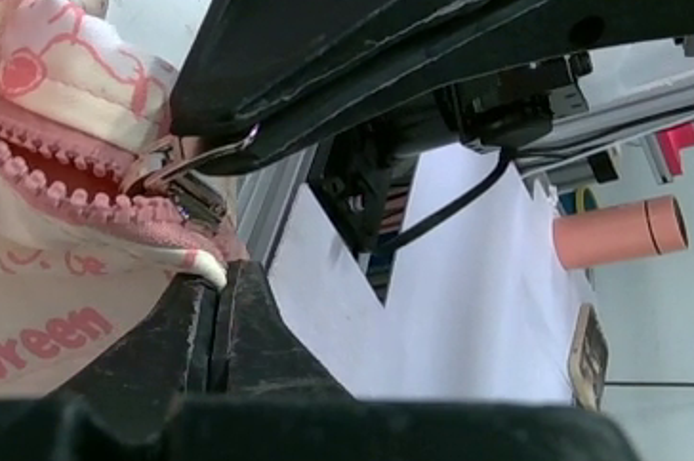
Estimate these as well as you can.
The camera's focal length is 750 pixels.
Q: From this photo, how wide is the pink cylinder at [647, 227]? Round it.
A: 6 cm
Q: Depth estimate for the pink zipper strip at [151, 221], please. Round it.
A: 14 cm
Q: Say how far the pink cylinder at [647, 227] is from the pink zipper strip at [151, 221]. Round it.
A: 82 cm
